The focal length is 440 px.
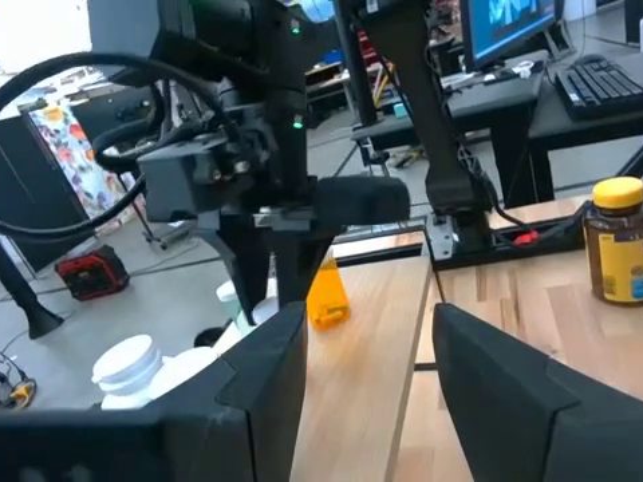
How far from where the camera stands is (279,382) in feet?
0.241

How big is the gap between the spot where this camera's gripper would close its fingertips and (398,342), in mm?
227

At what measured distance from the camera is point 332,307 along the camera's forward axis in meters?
0.374

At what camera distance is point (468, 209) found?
62.6 centimetres

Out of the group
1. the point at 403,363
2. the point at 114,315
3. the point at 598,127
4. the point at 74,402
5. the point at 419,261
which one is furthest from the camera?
the point at 114,315

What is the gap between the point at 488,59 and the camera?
90.4 centimetres

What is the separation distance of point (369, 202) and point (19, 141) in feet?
15.229

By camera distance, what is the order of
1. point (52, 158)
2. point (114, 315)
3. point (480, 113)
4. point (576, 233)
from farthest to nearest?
point (52, 158) > point (114, 315) > point (480, 113) > point (576, 233)

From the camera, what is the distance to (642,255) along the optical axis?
441 mm

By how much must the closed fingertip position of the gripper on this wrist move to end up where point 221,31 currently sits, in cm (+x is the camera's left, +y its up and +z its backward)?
(6.6, 13.2, -12.5)

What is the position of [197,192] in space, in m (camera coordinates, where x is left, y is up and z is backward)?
(0.067, 0.026, -0.237)

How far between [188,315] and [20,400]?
1.022m

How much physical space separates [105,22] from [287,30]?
10.3 centimetres

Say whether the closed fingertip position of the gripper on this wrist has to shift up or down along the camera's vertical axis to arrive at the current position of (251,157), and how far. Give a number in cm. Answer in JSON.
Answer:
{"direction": "up", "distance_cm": 6.8}

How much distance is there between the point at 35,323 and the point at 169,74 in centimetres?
374.3

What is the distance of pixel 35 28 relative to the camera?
4365 millimetres

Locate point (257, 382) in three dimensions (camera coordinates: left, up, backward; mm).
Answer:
(10, -21, -66)

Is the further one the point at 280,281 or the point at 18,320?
the point at 18,320

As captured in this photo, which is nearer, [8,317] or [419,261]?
[419,261]

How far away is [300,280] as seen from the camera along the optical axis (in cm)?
28.5

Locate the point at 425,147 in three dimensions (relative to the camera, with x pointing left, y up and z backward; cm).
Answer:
(-13.7, 12.3, -57.1)

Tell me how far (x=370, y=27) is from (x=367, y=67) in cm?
62.0

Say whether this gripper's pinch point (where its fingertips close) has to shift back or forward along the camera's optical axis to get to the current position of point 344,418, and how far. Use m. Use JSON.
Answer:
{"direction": "forward", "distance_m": 0.164}

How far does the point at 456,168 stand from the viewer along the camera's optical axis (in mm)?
575

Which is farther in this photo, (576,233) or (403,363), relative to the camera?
(576,233)

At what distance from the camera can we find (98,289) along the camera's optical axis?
11.504ft

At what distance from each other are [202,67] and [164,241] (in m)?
4.333
